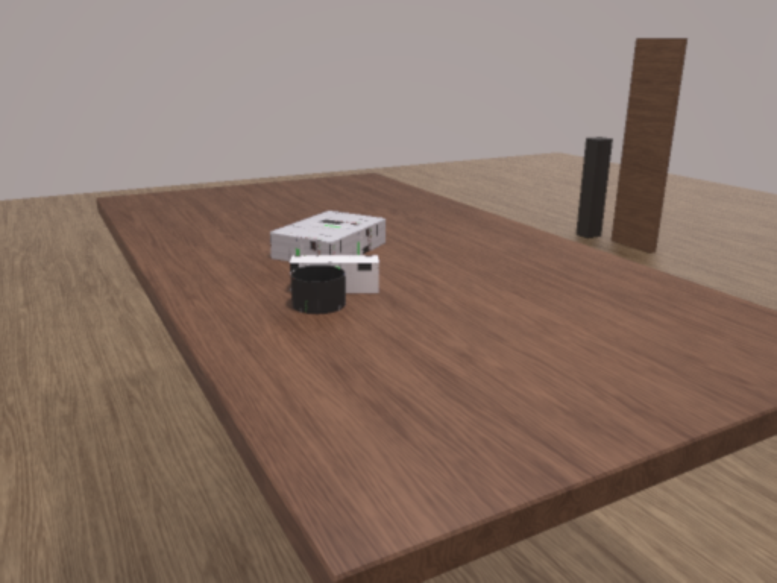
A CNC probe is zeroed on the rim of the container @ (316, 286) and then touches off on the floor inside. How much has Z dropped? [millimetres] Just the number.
33
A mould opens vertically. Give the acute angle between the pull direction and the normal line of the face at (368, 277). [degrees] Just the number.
90
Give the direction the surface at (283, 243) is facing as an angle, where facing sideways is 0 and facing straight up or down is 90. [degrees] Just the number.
1
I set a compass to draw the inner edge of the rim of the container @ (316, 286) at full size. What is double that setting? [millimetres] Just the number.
59
